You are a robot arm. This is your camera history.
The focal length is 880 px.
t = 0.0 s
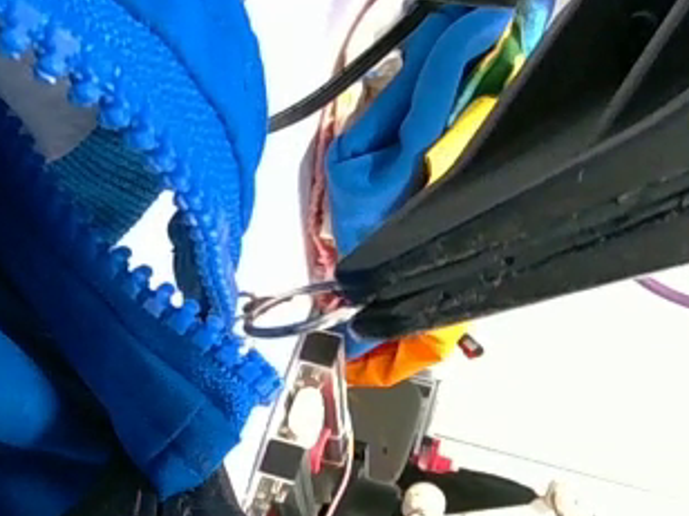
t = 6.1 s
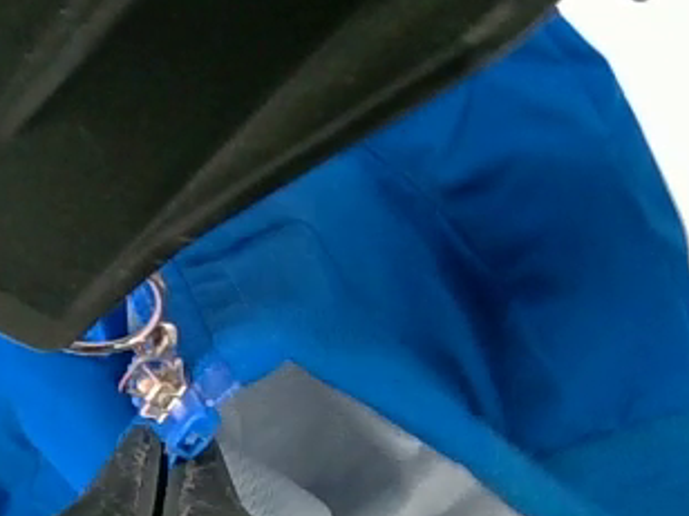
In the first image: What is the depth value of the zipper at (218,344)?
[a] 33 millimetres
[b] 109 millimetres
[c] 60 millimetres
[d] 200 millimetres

b

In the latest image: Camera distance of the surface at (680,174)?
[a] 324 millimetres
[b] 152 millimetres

a

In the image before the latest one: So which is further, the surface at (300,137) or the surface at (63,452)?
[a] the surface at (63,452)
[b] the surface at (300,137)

b

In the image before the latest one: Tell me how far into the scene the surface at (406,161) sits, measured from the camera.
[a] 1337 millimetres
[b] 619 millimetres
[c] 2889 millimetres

b

